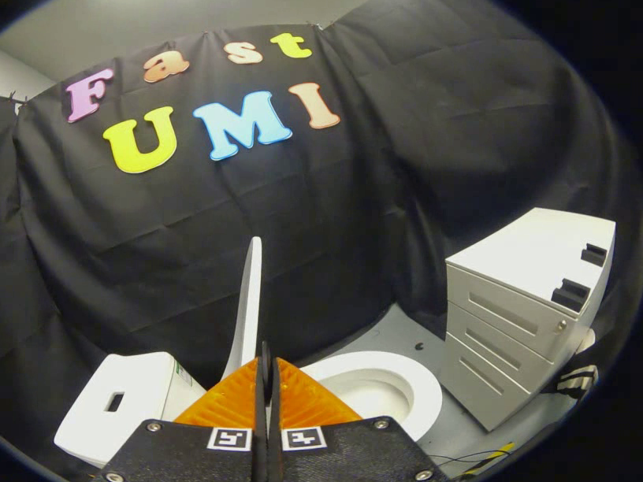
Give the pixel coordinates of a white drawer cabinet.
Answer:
[529,313]

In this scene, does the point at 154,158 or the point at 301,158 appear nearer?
the point at 154,158

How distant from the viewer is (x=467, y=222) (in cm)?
99.8

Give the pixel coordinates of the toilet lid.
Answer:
(250, 304)

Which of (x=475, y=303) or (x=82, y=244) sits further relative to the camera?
(x=82, y=244)

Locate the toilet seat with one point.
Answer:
(422, 386)

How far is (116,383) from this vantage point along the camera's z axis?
0.270m

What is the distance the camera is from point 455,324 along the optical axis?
1.880ft

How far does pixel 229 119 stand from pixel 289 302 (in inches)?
36.10

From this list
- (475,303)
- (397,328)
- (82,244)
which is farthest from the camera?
(397,328)

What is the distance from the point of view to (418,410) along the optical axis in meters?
0.296

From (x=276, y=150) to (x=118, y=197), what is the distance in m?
0.681

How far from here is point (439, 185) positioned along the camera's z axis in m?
1.031

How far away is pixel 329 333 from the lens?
1147 mm

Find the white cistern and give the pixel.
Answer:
(119,405)

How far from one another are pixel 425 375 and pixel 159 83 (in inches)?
57.54

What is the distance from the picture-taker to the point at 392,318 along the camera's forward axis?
1.224m

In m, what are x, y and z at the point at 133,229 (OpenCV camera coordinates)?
(-0.705, -0.059, 0.792)

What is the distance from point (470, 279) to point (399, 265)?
0.795 meters

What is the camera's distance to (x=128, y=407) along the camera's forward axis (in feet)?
0.729

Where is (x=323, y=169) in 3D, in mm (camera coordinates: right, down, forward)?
(17, -350, 1075)
